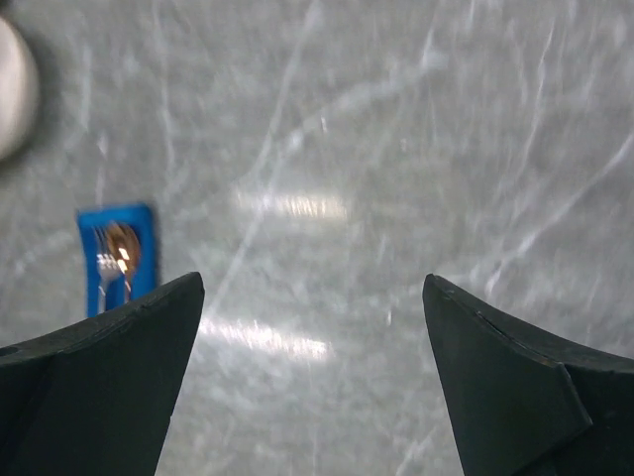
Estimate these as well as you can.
With respect to the gripper, is the metal fork located on the left or on the right? Left
Measure the sideways offset of the shiny brown spoon from the jaws. I need it in centimeters. Roughly is fine. Write numbers in words. Left by twenty centimetres
Along the gripper's pointing direction, how far is the fingertip plane from the metal fork (centimeters)? Roughly is fine. Write numbers in words. Fifteen centimetres
